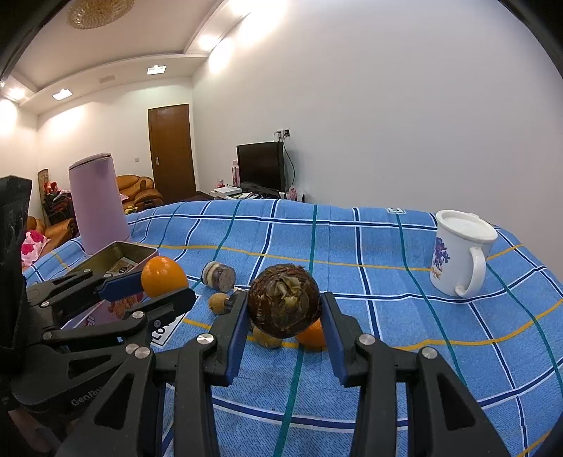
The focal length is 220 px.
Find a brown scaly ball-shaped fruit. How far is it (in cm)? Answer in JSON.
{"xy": [284, 297], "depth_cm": 9.9}
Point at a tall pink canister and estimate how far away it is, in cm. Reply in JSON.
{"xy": [100, 221], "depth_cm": 34.3}
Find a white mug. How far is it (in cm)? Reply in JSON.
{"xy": [466, 238], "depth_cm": 18.7}
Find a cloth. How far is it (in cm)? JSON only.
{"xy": [358, 252], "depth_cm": 33.3}
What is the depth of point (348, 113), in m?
1.22
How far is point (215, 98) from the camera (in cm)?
261.9
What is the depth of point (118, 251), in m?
0.32
